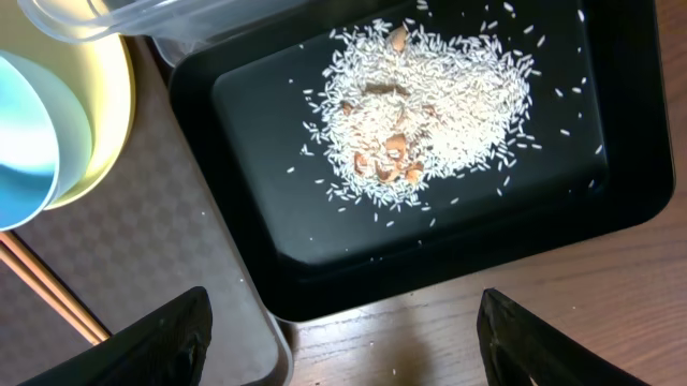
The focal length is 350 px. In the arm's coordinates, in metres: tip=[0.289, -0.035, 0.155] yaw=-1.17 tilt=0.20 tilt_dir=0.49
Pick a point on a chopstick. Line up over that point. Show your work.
Chopstick: at (58, 296)
Where the gripper would land: (345, 188)
Error right in the image ≈ -0.238 m
Error up in the image ≈ -0.096 m
Image right, in the arm's axes = (cos(yaw), sin(yaw)) = (cos(-1.17), sin(-1.17)) = (0.390, -0.921)
Image up, in the arm's axes = (-sin(yaw), cos(yaw)) = (0.921, 0.390)
Move = error right × image right + error up × image up = -0.238 × (0.390, -0.921) + (-0.096) × (0.921, 0.390) = (-0.181, 0.182) m
New position = tip + move = (0.289, -0.035) + (-0.181, 0.182) = (0.108, 0.147) m
Distance to move = √((-0.181)² + 0.182²) = 0.257 m
Lined up before the move (within 0.02 m)? 0.257 ≥ 0.02, so no
